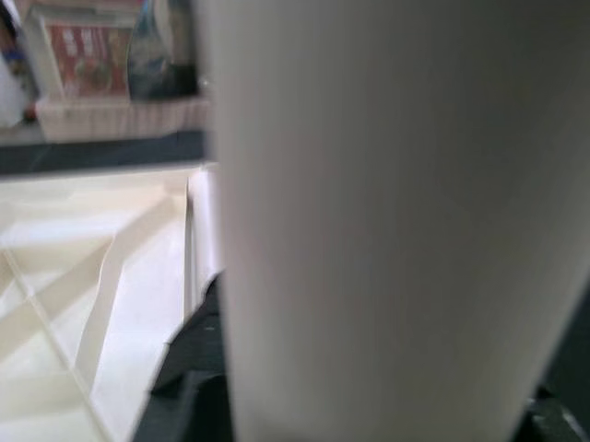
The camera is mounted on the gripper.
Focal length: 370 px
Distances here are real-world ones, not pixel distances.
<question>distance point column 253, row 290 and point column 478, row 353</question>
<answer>About 3.6 cm</answer>
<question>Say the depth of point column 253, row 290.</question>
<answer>About 5.8 cm</answer>
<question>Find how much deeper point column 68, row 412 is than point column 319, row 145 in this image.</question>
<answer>About 17.6 cm</answer>
